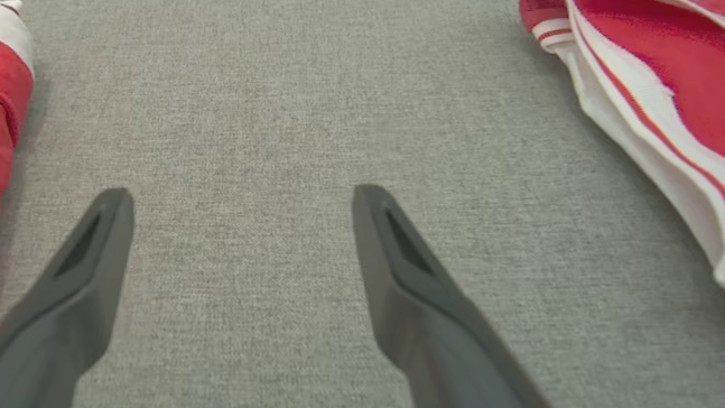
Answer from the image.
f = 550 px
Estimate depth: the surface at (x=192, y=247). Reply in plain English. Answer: The range from the camera to the surface at (x=192, y=247) is 18.4 centimeters.
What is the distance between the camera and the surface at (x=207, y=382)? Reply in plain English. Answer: The camera is separated from the surface at (x=207, y=382) by 15.8 centimeters.
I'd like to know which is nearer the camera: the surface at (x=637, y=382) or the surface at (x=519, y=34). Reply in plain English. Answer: Of the surface at (x=637, y=382) and the surface at (x=519, y=34), the shallower in depth is the surface at (x=637, y=382).
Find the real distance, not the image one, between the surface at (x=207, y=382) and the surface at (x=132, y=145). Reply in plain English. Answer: The distance of the surface at (x=207, y=382) from the surface at (x=132, y=145) is about 10.3 centimeters.
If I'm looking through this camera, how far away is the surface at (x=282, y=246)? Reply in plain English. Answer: The camera's distance to the surface at (x=282, y=246) comes out to 18.8 centimeters.
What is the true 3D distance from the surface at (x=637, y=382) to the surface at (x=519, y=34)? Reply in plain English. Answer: Between the surface at (x=637, y=382) and the surface at (x=519, y=34), the distance is 17.0 centimeters.
